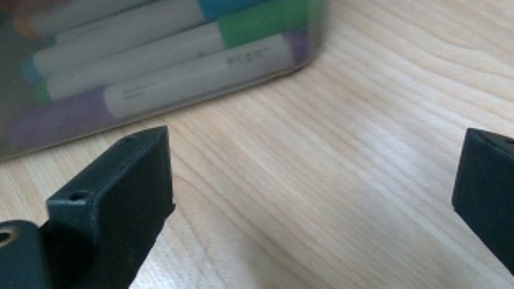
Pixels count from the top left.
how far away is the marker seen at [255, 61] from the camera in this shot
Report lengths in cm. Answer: Approx. 15.7 cm.
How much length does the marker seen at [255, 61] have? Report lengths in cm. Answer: Approx. 14.9 cm.
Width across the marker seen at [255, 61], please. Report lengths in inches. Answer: Approx. 0.6 in.
